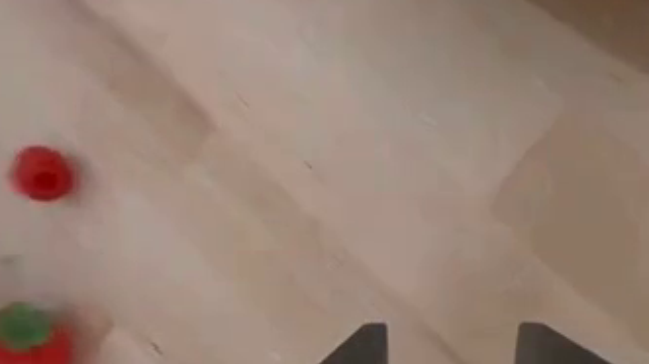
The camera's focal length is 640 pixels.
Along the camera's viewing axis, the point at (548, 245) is 21.3 centimetres out.
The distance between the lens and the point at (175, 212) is 27.3 centimetres.
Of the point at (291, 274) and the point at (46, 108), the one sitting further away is the point at (46, 108).
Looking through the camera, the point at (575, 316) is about 20.7 centimetres away.
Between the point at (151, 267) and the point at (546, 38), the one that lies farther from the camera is the point at (151, 267).
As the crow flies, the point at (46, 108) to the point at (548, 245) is 22.7 centimetres.
